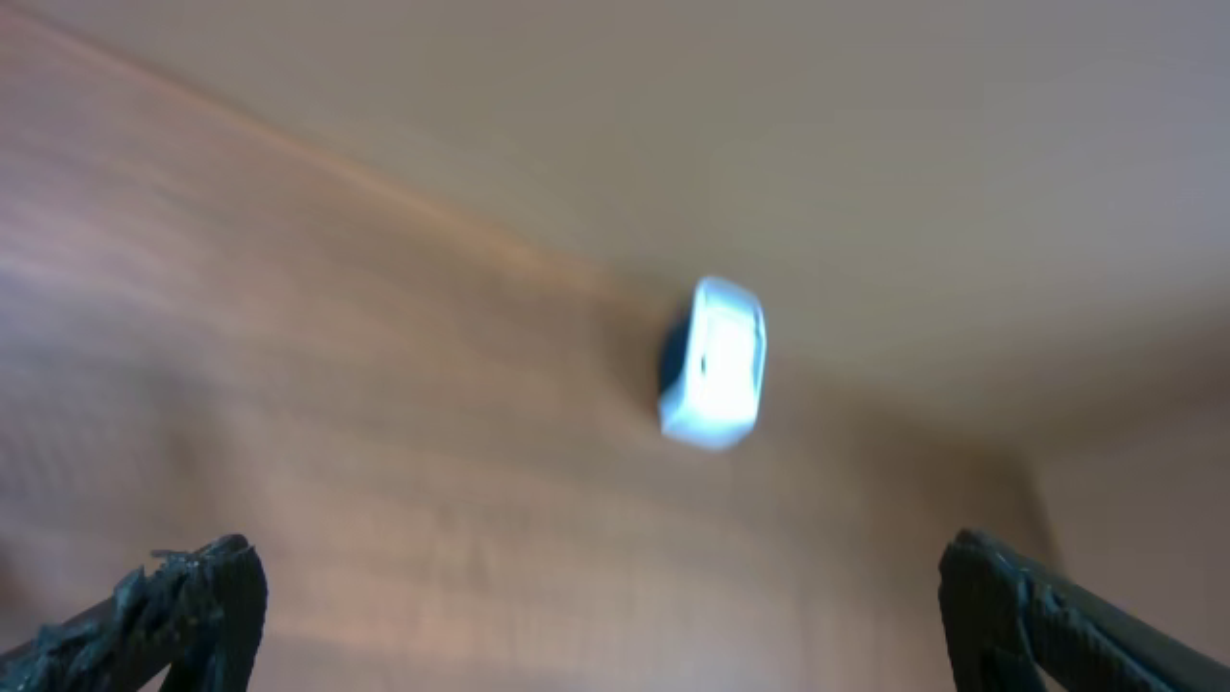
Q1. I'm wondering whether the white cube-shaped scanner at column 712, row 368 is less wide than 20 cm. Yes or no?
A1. yes

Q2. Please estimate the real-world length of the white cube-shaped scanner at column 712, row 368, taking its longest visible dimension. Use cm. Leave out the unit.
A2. 16.6

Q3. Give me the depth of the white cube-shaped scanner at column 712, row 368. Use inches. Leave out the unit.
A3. 23.0

